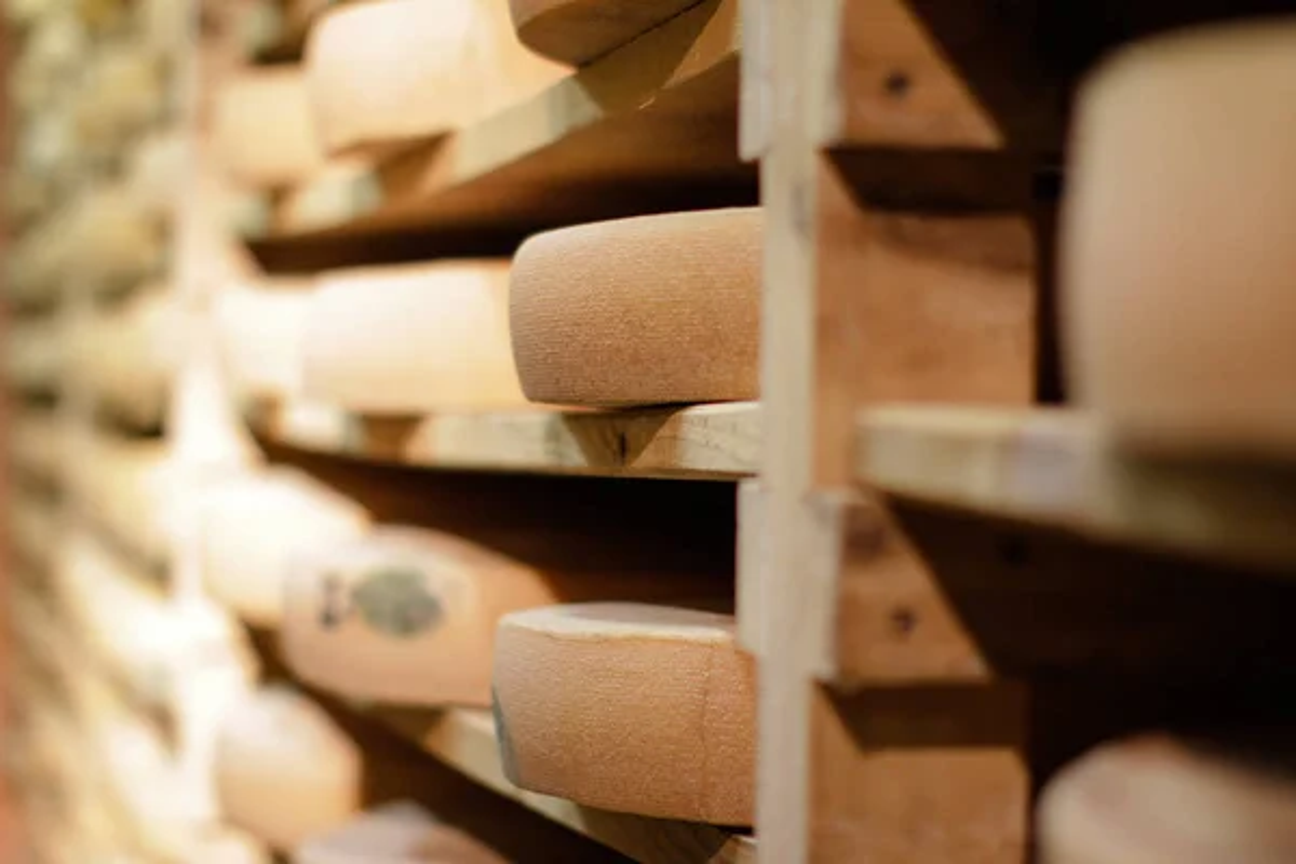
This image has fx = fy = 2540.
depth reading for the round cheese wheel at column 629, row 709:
7.3 ft
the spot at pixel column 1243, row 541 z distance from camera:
5.1 ft
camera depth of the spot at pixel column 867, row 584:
6.3 ft
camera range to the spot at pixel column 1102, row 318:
5.4 ft
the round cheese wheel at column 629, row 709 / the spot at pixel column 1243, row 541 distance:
2.6 ft
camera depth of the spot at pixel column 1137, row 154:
5.3 ft
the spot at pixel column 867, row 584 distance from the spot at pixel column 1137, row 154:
1.5 ft
